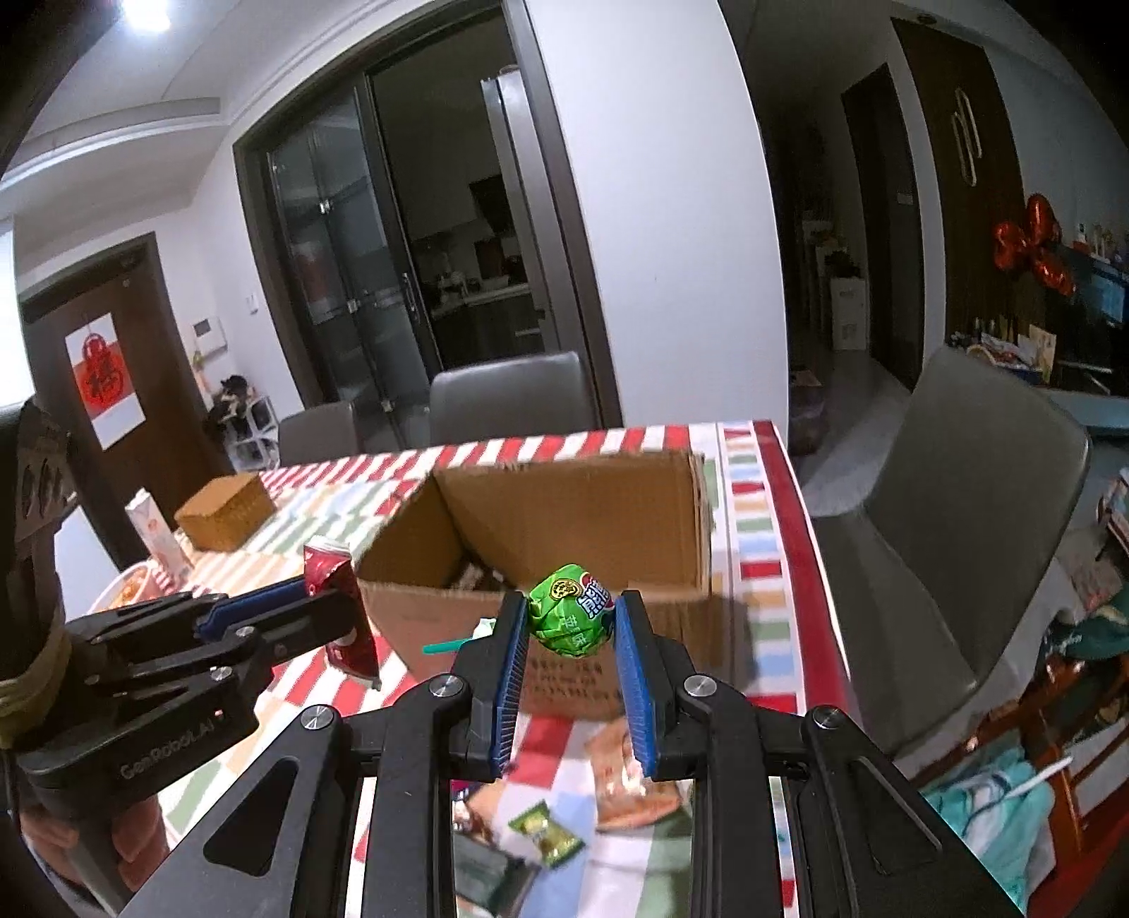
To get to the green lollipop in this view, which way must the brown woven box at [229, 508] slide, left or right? right
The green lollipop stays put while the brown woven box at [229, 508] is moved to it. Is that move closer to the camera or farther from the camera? closer
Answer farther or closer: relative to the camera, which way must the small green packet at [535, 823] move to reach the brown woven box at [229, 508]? farther
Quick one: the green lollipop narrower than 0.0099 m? nope
